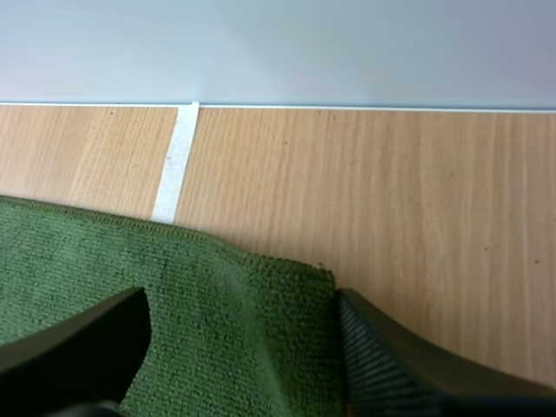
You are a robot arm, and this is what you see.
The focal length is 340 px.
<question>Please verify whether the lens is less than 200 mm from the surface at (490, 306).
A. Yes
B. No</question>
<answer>A</answer>
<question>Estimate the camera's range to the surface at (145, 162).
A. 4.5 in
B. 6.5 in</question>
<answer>B</answer>
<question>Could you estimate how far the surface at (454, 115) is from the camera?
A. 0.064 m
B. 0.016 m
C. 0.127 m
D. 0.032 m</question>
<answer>C</answer>
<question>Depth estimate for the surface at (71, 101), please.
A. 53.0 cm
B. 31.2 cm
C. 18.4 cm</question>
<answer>C</answer>
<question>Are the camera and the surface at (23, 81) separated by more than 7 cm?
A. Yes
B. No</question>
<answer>A</answer>
